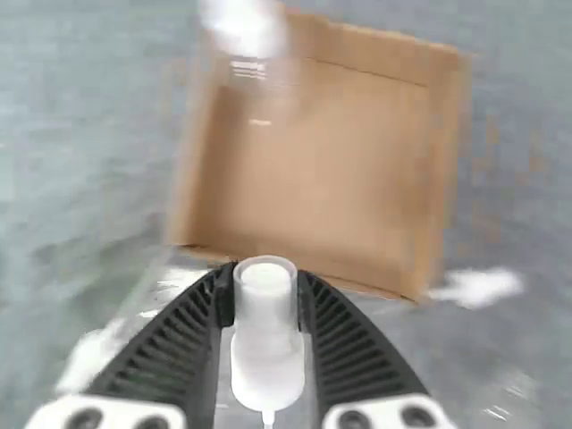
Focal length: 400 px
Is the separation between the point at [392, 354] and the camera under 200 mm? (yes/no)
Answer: Yes.
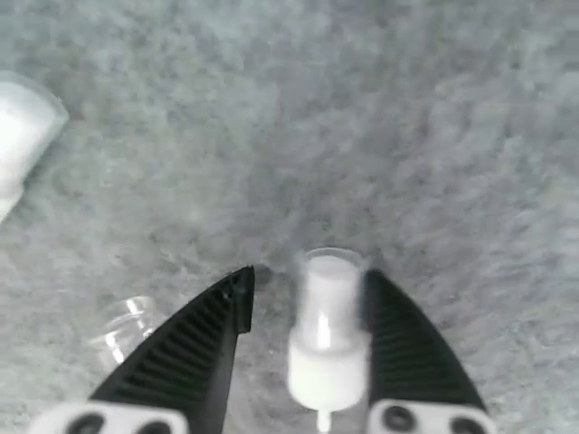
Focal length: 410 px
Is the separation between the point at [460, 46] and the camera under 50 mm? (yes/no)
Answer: No.
